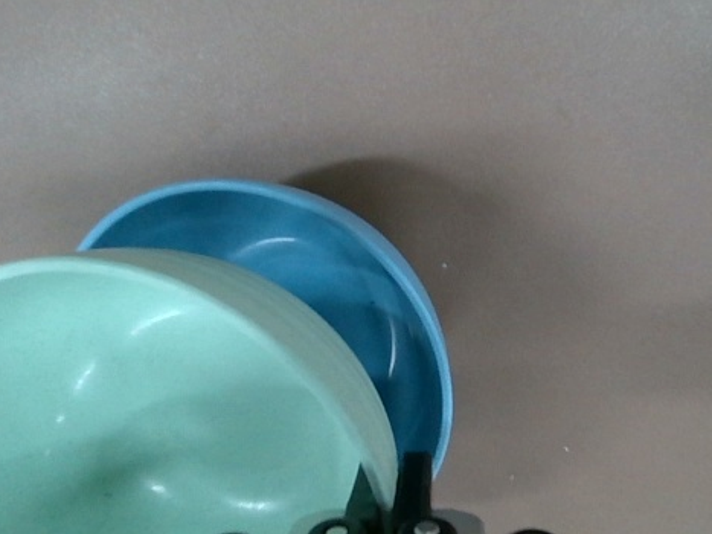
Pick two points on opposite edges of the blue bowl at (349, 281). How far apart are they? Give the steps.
Actual span ≈ 11.2 cm
Opposite edges: (155, 191), (452, 386)
Span in the image = sqrt((452 - 155)^2 + (386 - 191)^2) = 355 px
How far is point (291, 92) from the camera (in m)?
0.209
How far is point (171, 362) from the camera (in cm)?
18.0
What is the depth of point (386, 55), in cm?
20.1
